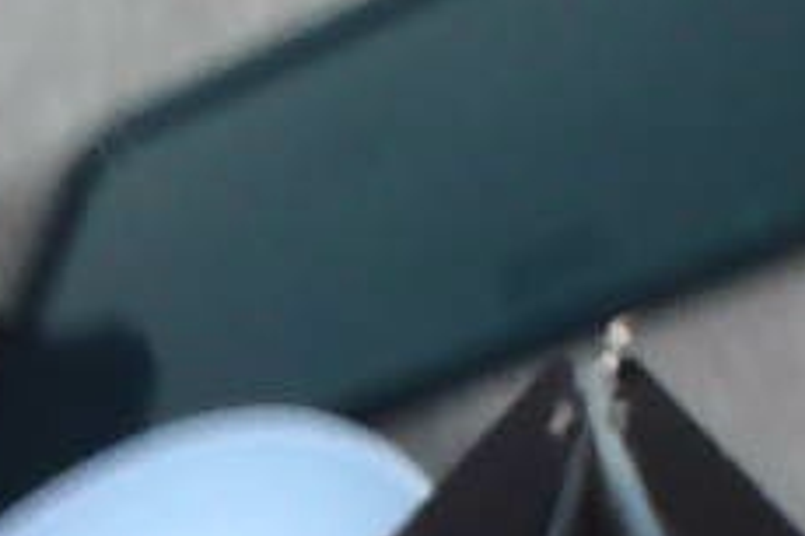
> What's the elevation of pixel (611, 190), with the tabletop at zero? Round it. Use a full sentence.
Relative to the tabletop, the height of pixel (611, 190) is 0 in.
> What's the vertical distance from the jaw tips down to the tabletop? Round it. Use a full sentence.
To bring its tips level with the tabletop, the hand must descend 4 in.
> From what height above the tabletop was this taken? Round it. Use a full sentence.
The lens's height over the tabletop is 8 in.
